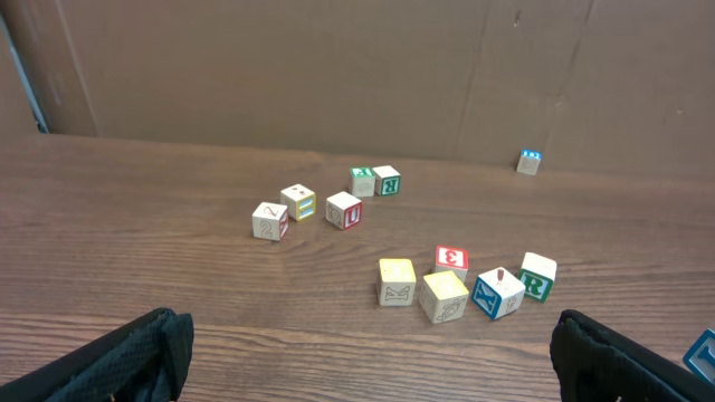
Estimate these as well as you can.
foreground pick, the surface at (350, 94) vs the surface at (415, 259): surface at (415, 259)
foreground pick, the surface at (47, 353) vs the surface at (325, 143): surface at (47, 353)
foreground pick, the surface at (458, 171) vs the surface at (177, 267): surface at (177, 267)
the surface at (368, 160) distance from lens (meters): 0.613
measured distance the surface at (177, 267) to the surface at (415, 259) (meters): 0.240
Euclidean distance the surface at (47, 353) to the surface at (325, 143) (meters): 0.463
